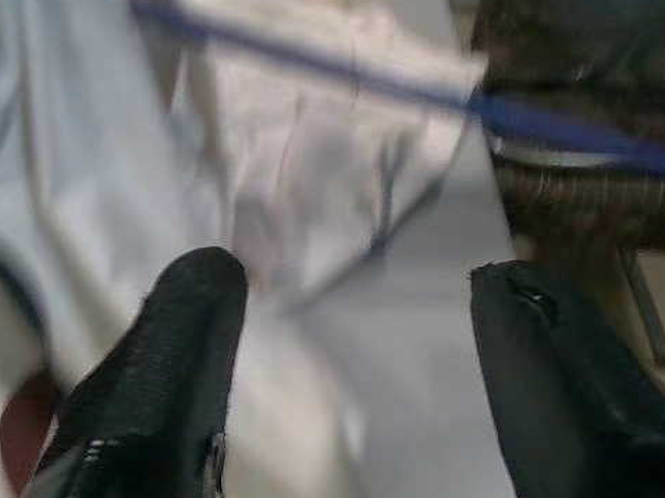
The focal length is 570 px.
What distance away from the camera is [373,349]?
0.229 metres

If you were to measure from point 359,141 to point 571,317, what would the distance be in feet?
0.798

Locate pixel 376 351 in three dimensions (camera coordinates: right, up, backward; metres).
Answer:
(0.018, -0.042, -0.229)

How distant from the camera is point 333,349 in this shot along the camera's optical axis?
23.0 centimetres

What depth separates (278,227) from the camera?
0.260 meters

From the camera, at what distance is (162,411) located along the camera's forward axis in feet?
0.195

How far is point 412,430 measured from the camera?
0.206 meters

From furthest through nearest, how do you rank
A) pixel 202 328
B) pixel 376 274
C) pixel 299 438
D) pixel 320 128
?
pixel 320 128 → pixel 376 274 → pixel 299 438 → pixel 202 328

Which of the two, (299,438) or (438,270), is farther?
(438,270)

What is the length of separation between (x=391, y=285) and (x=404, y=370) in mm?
43

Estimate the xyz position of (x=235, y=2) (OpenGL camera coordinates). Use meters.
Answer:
(-0.071, 0.181, -0.407)

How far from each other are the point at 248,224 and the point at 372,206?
0.061 meters

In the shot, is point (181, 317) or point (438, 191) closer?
point (181, 317)

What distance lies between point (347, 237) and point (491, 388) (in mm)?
174

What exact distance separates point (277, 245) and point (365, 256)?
42 mm

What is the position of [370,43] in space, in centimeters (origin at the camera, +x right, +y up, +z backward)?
(2.6, 14.0, -38.4)

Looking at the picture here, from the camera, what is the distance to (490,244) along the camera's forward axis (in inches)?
10.59

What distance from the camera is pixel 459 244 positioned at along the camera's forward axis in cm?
26.9

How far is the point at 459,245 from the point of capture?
269 mm

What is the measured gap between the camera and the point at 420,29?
0.403 metres

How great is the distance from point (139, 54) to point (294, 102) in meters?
0.162

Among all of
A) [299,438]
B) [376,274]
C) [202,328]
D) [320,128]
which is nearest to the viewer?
[202,328]

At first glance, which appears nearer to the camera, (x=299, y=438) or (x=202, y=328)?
(x=202, y=328)
